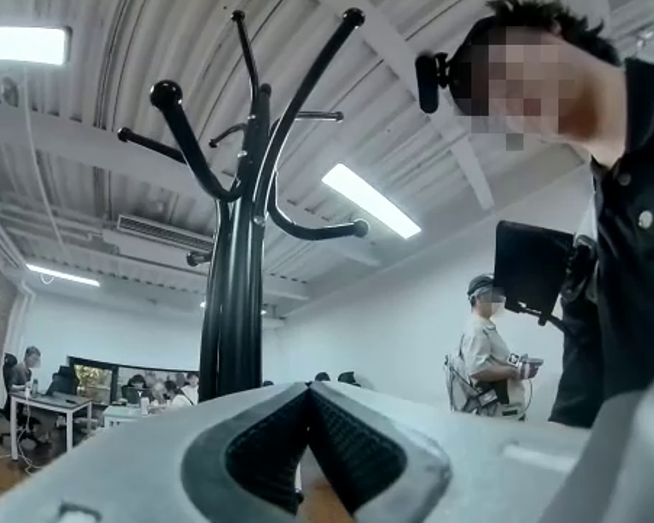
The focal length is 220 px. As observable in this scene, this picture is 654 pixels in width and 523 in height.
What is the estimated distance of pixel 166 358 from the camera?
3.52 m

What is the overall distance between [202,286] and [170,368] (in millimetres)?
1879

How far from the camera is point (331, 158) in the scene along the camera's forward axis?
2.03 m

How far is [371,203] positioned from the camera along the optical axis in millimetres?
1764

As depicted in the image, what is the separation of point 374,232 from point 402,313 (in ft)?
4.10

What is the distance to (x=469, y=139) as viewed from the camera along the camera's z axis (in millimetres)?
1905

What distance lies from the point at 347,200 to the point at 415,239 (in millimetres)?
1238

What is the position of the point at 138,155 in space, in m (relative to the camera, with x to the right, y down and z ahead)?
(-1.568, -0.932, 1.391)

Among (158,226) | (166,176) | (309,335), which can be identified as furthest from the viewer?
(309,335)

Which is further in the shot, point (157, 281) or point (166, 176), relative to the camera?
point (157, 281)

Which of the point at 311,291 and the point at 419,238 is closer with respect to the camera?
the point at 419,238

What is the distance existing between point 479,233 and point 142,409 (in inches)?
178.91

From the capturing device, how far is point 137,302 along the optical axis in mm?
3145

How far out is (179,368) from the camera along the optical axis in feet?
11.94

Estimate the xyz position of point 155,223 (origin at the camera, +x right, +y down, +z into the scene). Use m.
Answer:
(-1.918, -0.457, 2.057)

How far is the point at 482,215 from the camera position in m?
2.48

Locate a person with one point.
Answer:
(483, 355)

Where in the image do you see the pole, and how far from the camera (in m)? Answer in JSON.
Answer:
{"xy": [237, 303], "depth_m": 0.149}

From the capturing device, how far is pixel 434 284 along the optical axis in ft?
9.14
